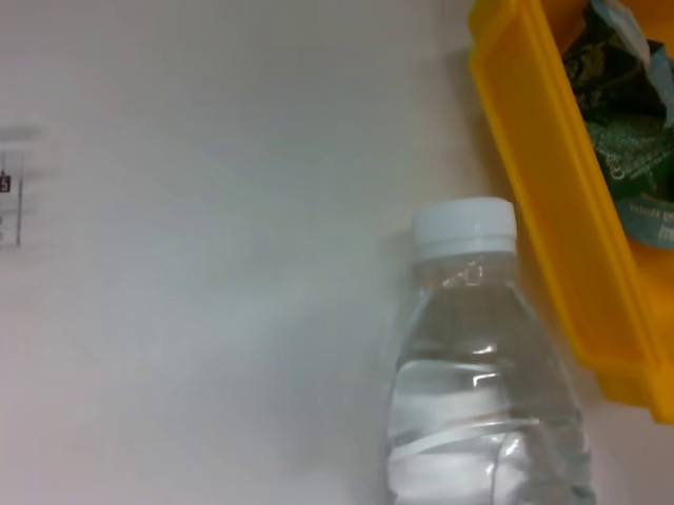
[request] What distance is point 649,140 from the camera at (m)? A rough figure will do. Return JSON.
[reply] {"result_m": 0.20}
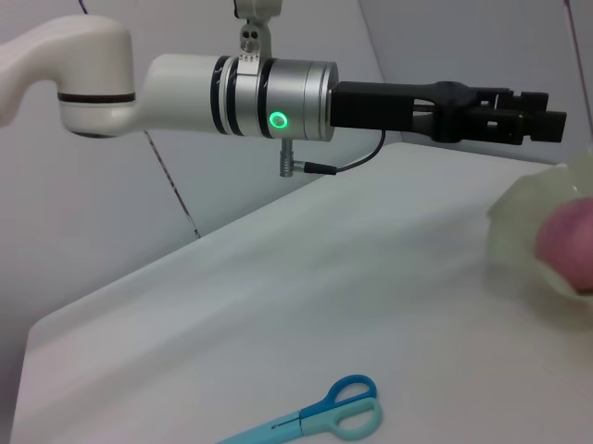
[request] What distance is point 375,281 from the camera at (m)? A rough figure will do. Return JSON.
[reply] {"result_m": 0.52}
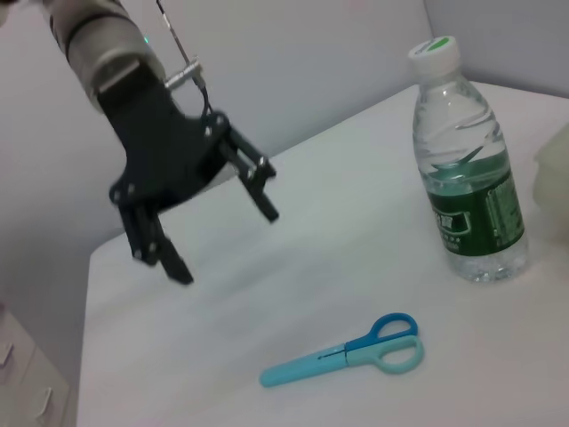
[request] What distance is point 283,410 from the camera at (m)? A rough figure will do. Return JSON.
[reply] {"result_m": 0.37}
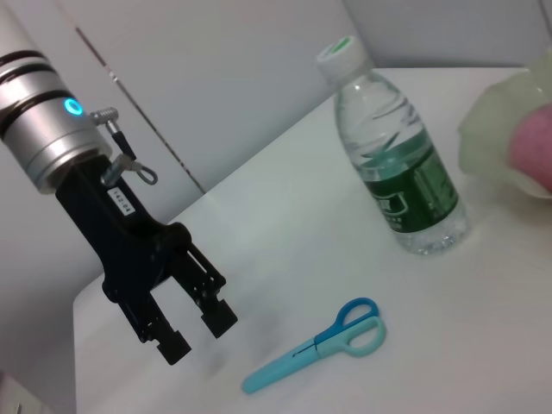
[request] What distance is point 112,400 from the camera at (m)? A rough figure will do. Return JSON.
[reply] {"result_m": 0.51}
